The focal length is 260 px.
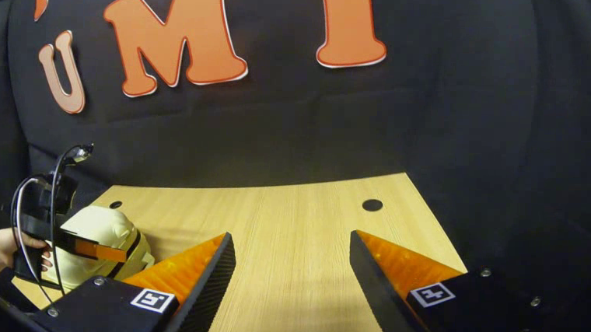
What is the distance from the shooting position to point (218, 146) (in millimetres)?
647

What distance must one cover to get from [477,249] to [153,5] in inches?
48.42

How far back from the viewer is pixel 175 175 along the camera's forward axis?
2.382 ft

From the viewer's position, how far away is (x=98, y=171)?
2.349 ft

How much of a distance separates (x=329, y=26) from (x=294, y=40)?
8.5cm

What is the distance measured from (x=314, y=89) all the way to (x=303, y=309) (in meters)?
0.51

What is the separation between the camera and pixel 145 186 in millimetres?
762

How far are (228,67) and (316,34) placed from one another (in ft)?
0.70

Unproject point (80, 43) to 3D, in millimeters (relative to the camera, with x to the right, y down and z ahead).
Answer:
(-613, -360, 421)

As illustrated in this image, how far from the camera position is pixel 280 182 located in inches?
28.47

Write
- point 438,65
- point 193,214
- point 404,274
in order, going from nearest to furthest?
1. point 404,274
2. point 438,65
3. point 193,214

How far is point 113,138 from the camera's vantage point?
2.054 feet

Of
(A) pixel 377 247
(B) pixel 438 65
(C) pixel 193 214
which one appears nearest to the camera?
(A) pixel 377 247

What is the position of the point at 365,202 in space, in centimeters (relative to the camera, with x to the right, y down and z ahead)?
(17.7, 10.8, 61.0)

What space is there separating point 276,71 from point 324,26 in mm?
158

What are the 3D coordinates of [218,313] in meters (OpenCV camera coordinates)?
(-0.131, 0.316, 0.368)

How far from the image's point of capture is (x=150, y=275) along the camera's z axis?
9.6 cm

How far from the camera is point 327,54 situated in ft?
1.61

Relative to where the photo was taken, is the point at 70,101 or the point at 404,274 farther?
the point at 70,101

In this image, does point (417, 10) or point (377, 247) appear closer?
point (377, 247)

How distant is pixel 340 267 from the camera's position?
445 millimetres

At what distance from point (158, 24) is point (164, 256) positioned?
2.062 ft

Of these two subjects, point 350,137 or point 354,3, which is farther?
point 350,137
